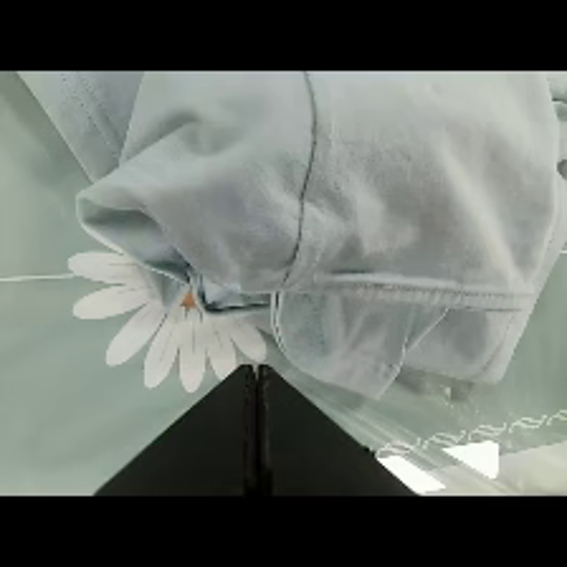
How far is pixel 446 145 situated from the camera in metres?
0.227

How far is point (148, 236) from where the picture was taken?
0.276m

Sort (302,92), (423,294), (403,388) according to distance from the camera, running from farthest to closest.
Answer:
(403,388) → (423,294) → (302,92)

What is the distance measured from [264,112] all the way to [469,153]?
0.087m

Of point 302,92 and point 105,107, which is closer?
point 302,92

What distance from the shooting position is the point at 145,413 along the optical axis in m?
0.298

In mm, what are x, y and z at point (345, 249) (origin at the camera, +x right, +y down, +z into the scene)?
(29, -16, 220)

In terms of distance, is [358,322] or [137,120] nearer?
[137,120]

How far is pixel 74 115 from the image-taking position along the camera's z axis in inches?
10.60

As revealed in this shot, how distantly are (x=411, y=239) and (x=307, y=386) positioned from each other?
5.00 inches

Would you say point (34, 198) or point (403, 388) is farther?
point (403, 388)

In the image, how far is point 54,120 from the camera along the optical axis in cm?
26.5

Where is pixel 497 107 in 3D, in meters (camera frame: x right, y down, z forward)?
(0.094, -0.075, 0.246)

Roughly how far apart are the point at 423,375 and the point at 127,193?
9.29 inches

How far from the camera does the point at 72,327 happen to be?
28.0 cm

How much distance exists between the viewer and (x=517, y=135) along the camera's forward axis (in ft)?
0.822

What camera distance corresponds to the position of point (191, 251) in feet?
0.680

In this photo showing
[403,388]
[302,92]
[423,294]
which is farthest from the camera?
[403,388]

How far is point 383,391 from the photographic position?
346 mm

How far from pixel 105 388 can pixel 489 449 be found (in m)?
0.254

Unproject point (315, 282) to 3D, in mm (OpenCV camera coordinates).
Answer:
(19, -4, 225)

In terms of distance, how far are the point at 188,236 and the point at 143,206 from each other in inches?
0.70

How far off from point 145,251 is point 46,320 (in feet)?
0.177
